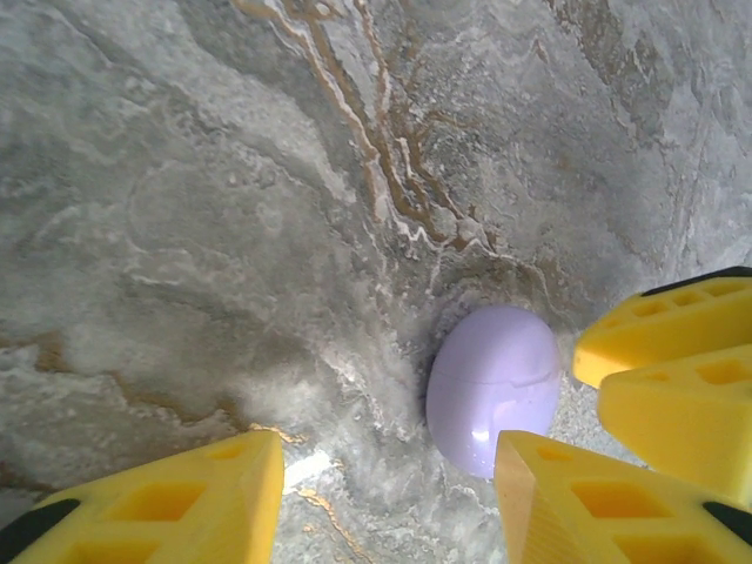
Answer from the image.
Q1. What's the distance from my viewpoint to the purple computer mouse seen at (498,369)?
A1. 4.7 in.

